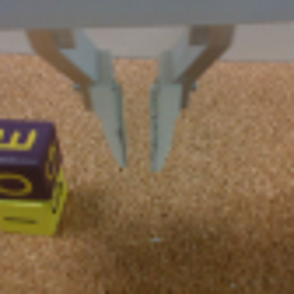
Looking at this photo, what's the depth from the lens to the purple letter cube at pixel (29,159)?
0.192 metres.
